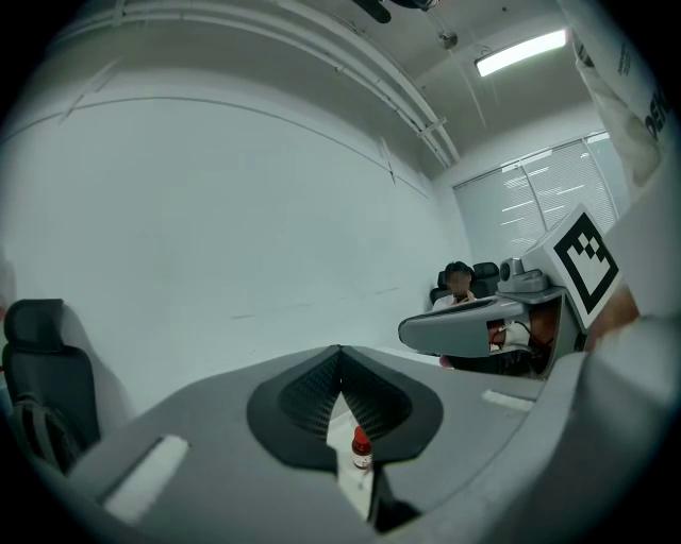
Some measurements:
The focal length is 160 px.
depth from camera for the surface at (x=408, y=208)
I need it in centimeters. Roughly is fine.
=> 146 centimetres
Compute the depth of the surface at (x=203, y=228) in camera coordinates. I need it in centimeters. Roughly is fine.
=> 46 centimetres
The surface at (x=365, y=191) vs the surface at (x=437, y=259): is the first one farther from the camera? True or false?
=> false
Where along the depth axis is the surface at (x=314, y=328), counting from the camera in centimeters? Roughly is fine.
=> 67 centimetres
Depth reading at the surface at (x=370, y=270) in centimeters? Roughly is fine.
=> 95 centimetres
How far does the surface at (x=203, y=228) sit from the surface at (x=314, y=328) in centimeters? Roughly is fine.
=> 59 centimetres
